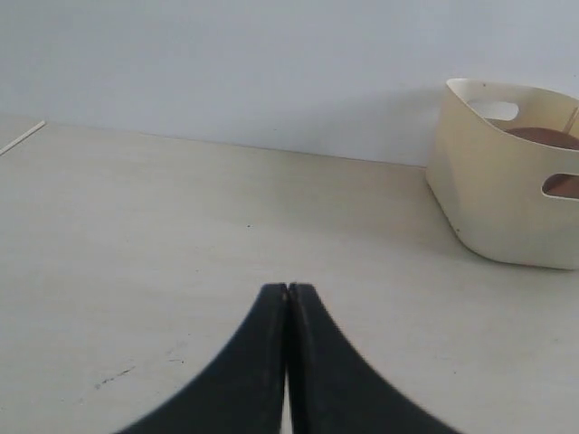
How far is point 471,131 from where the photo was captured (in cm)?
49.0

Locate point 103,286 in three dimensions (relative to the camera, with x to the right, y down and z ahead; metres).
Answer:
(-0.162, 0.079, 0.395)

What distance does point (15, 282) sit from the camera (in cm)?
38.9

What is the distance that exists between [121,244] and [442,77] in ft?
1.564

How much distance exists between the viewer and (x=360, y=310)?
40.0cm

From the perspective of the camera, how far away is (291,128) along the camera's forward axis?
67.4cm

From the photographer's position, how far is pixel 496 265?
0.484 meters

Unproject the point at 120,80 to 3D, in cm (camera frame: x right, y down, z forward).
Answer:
(-23.9, -16.6, 64.3)

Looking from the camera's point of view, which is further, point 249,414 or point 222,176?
point 222,176

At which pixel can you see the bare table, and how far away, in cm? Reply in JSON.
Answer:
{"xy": [137, 226], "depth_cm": 48.0}

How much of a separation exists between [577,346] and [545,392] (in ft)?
0.247

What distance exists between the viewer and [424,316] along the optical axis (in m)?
0.403

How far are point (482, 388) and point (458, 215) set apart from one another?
0.223m

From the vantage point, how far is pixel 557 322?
41.6cm

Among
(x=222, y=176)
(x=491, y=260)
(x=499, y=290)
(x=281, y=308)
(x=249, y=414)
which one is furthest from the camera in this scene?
(x=222, y=176)

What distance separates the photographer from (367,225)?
20.82 inches

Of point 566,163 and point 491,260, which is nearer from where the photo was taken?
point 566,163

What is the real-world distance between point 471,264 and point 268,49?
1.247ft
